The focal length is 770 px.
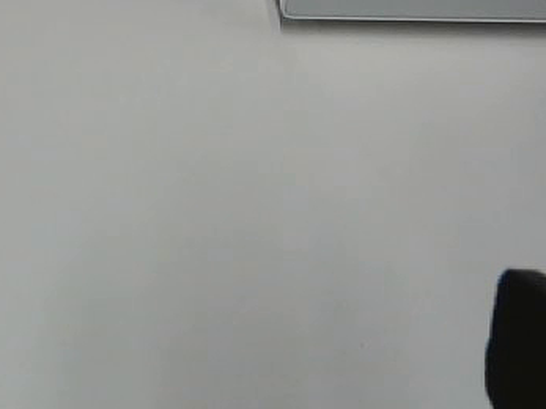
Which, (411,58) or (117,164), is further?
(411,58)

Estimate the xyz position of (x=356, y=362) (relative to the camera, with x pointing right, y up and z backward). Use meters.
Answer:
(0.038, -0.073, -0.383)

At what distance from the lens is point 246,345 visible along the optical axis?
380 mm

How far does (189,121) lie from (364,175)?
0.107 meters

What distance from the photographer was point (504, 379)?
0.126 metres

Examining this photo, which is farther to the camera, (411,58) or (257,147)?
(411,58)

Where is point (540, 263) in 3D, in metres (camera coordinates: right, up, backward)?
(0.137, -0.029, -0.430)

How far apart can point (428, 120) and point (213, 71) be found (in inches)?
5.35

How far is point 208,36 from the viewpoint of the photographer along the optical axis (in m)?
0.511

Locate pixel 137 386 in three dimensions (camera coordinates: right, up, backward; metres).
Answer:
(-0.062, -0.083, -0.360)

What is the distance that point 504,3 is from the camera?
20.45 inches

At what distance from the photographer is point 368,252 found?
1.384ft

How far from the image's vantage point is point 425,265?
0.421m

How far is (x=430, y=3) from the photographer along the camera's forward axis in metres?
0.512

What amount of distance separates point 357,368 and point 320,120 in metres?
0.159

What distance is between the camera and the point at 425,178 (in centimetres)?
45.6

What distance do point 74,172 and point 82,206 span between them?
0.026 m

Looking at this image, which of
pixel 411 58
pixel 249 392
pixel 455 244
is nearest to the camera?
pixel 249 392

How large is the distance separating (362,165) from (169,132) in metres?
0.114

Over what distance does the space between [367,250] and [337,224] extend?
0.021 meters

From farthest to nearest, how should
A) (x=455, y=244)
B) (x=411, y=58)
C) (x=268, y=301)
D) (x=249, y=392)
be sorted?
1. (x=411, y=58)
2. (x=455, y=244)
3. (x=268, y=301)
4. (x=249, y=392)

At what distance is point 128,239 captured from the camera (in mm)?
408

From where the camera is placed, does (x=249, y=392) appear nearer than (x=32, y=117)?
Yes
